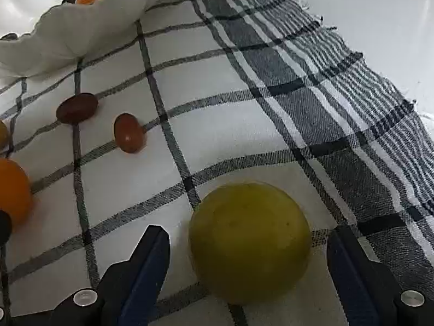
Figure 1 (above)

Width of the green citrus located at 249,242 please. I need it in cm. Approx. 4 cm.
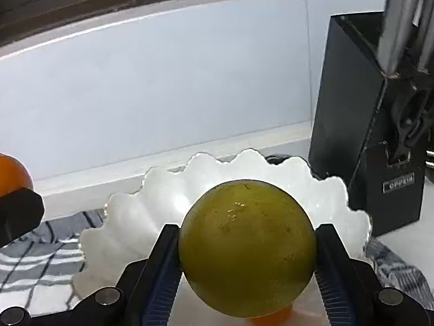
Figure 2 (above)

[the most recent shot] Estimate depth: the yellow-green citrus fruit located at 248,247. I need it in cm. Approx. 10 cm.
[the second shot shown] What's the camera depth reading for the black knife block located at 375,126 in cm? Approx. 29 cm.
